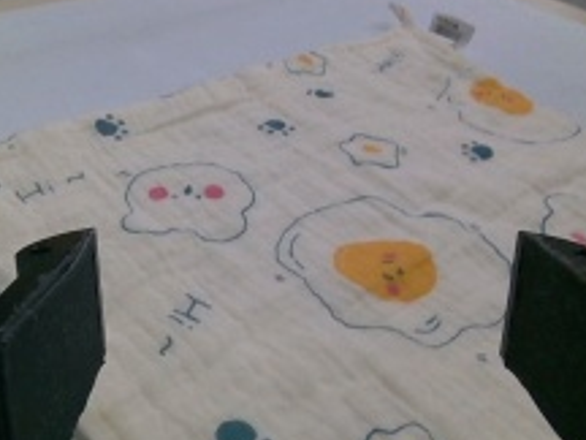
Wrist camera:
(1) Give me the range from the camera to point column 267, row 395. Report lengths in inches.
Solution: 6.8 in, roughly.
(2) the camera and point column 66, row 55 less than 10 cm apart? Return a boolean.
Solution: false
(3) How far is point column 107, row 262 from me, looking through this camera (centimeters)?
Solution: 20.5 cm, roughly.
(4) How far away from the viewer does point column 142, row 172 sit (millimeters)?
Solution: Looks like 249 mm.
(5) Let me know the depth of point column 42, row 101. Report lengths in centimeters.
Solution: Its depth is about 28.1 cm.
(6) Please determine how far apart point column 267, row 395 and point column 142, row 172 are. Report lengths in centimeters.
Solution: Looks like 11.9 cm.
